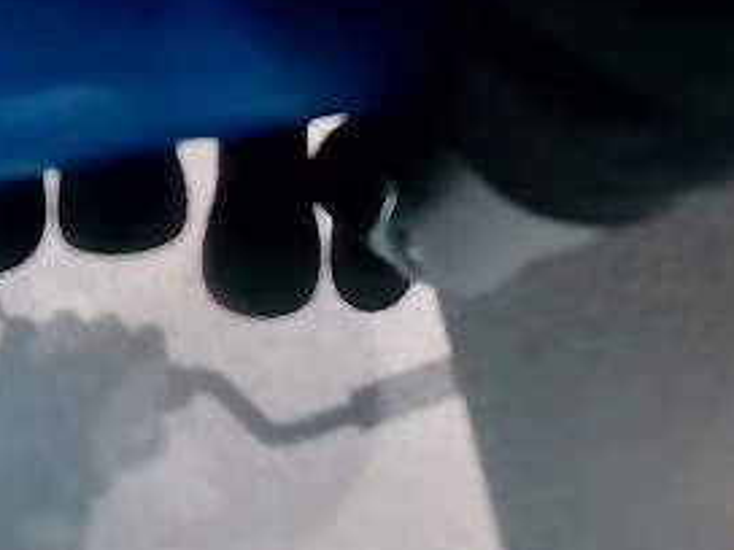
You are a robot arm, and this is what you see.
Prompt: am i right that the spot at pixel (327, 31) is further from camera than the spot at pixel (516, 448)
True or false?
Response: False.

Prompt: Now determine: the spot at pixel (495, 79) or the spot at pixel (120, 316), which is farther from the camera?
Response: The spot at pixel (120, 316).

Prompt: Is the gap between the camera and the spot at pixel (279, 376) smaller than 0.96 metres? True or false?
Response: True.

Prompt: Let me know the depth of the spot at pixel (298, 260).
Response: 0.115 metres.

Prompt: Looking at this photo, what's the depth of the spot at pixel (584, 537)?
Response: 0.553 metres.

